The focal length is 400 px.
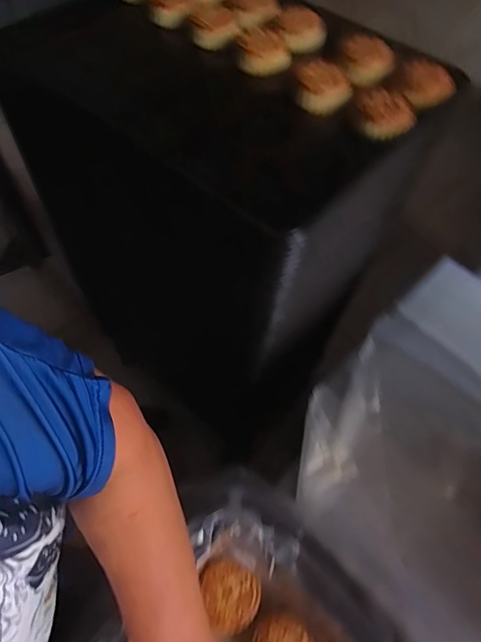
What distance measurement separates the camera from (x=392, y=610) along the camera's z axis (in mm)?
471

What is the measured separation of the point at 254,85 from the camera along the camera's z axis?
0.609 meters

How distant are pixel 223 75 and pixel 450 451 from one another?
66.3cm

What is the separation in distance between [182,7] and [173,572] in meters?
0.737

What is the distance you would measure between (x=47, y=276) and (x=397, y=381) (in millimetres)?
1450

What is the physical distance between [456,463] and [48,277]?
5.118 feet

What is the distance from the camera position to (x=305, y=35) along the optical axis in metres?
0.601

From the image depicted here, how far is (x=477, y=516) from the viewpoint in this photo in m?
0.556

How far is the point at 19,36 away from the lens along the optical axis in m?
0.630

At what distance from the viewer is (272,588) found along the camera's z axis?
1.569ft

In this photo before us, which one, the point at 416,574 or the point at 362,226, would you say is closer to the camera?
the point at 416,574

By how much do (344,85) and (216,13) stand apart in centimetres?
24.9

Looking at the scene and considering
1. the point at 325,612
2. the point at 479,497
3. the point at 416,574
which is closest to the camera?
the point at 325,612

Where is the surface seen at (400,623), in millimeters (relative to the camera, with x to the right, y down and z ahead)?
(184, 348, 461)

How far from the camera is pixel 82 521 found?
0.290 meters

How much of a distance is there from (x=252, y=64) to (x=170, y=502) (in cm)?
55.5

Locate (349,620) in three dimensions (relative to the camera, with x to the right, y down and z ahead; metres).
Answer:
(0.122, 0.336, 0.449)

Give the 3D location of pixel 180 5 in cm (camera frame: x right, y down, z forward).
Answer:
(-9.1, -48.0, 61.5)

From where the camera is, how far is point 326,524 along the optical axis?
533 millimetres

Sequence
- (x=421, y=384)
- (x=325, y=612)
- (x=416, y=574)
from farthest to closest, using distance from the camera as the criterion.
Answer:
1. (x=421, y=384)
2. (x=416, y=574)
3. (x=325, y=612)

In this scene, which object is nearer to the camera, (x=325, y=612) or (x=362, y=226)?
(x=325, y=612)

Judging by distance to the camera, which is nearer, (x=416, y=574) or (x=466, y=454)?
(x=416, y=574)

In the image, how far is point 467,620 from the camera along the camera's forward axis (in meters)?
0.473
